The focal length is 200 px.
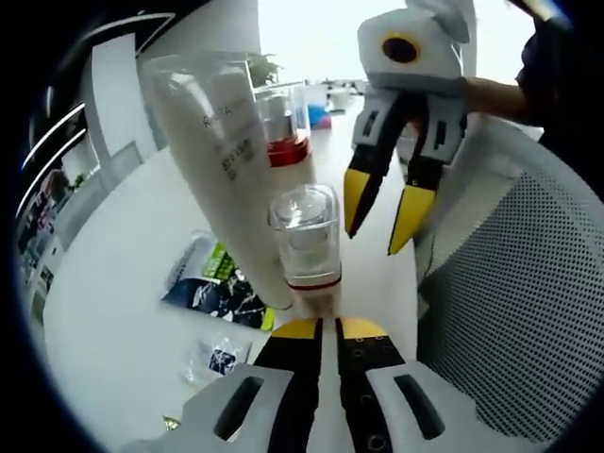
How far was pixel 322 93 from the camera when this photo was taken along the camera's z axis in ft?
1.618

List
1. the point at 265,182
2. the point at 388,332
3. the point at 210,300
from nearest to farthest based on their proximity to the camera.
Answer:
the point at 265,182 → the point at 388,332 → the point at 210,300

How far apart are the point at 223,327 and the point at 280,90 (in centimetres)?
19.2

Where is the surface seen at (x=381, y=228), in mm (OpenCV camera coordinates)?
(71, -4, 232)

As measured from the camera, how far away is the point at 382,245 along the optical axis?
0.213 metres

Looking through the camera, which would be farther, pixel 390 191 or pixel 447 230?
pixel 390 191

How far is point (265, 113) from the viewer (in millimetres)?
90

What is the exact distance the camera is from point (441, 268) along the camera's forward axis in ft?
0.623

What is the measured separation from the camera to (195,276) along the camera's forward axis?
19.4 centimetres

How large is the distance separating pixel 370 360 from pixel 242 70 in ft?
0.429

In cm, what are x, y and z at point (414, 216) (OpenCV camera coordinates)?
(5.7, -1.0, 11.5)

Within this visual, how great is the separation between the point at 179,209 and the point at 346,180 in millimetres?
328

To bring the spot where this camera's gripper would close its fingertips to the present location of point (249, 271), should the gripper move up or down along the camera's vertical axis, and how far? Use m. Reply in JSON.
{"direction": "up", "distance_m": 0.030}

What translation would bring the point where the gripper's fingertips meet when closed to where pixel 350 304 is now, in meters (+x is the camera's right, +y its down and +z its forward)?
(0.028, 0.013, 0.045)

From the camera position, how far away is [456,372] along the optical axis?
0.368ft

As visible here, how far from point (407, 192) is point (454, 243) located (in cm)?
11.6

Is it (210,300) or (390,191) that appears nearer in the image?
(210,300)

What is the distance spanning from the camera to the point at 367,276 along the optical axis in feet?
0.620

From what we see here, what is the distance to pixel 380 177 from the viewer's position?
0.146 m

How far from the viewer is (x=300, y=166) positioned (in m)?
0.112

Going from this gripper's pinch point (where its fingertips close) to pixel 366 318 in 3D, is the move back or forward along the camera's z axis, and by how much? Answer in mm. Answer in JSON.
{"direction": "forward", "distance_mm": 34}

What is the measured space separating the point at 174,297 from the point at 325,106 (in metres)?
0.592

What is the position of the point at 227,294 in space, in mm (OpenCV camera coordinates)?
(-95, 63, 179)

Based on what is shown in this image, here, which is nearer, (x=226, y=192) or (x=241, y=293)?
(x=226, y=192)

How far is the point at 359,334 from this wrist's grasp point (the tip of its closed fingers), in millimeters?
46

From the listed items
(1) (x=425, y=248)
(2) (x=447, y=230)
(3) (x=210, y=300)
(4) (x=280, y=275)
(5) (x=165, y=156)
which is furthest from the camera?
(5) (x=165, y=156)

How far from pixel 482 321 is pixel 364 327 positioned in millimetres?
116
